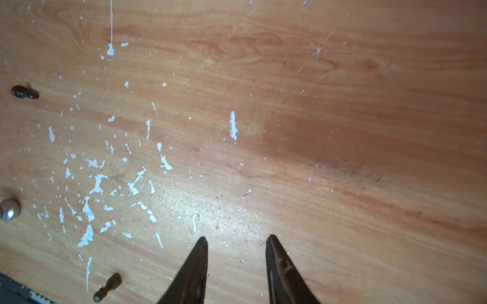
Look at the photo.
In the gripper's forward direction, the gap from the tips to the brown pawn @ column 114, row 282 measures 6.0 cm.
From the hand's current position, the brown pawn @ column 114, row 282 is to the left.
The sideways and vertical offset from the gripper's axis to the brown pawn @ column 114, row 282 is 15.9 cm to the left and 15.3 cm down.
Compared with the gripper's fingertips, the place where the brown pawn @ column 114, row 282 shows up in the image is lower.
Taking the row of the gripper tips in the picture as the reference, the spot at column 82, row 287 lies below it.
